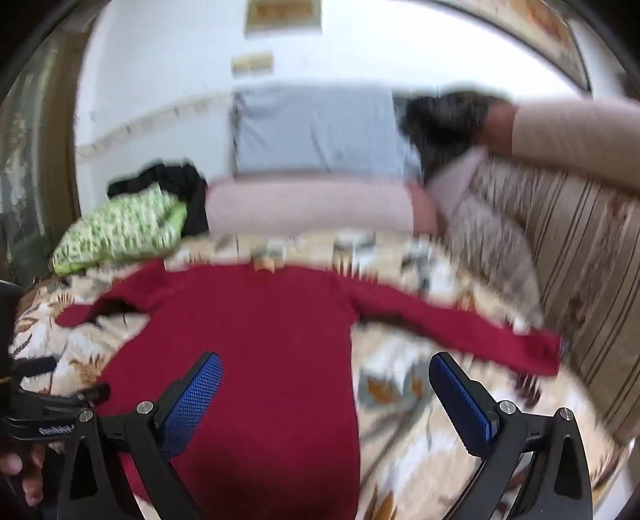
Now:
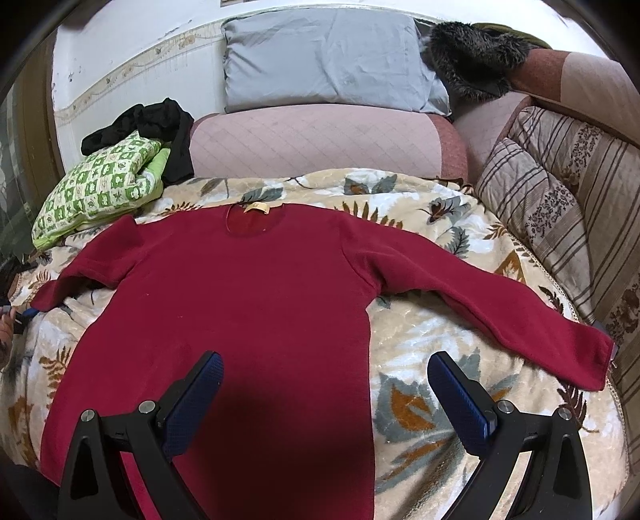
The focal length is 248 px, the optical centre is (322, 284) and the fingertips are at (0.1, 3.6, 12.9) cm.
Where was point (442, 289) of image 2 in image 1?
[407, 317]
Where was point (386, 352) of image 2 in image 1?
[364, 357]
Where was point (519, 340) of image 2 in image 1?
[468, 345]
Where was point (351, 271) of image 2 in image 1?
[338, 306]
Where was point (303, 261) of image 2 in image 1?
[303, 300]
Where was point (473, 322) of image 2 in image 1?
[429, 335]
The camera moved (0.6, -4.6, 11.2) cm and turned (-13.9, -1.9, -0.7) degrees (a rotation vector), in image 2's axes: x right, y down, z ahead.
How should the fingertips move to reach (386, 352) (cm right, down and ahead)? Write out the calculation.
Same point in image 1: (364, 357)
Lens distortion: small
With the camera's turn undone = (364, 357) rotated by (13.9, 1.9, 0.7) degrees = (370, 296)
Disparity in y = 296 - 352 = -56 px
Pixels from centre = 296 - 284 = 12 px
Depth = (focal length · move down - pixels from centre · move ahead) / disparity = (248 · (-4.6) - 12 · 11.2) / (-56) = (-1140.8 - 134.4) / (-56) = -1275.2 / (-56) = 22.8 cm
Right of the camera ≈ 6.2 cm
Down from the camera ≈ 6.6 cm
Offset = (right, down, depth) - fingertips = (6.2, 6.6, 22.8) - (0.1, 3.6, 12.9) = (6.1, 3.0, 9.9) cm
Between the fingers? no
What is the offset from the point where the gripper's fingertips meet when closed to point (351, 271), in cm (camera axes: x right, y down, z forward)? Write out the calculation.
Same point in image 1: (338, 306)
Lens distortion: small
With the camera's turn undone = (338, 306) rotated by (13.9, 1.9, 0.7) degrees = (347, 246)
Disparity in y = 246 - 271 = -25 px
Pixels from centre = 246 - 284 = -38 px
Depth = (focal length · move down - pixels from centre · move ahead) / disparity = (248 · (-4.6) - (-38) · 11.2) / (-25) = (-1140.8 - (-425.6)) / (-25) = -715.2 / (-25) = 28.6 cm
Right of the camera = (x - centre x) · depth / focal length = (351 - 322) · 28.6 / 248 = 3.3 cm
Down from the camera = (y - centre y) · depth / focal length = (271 - 284) · 28.6 / 248 = -1.5 cm
Offset = (right, down, depth) - fingertips = (3.3, -1.5, 28.6) - (0.1, 3.6, 12.9) = (3.2, -5.1, 15.7) cm
Between the fingers? no
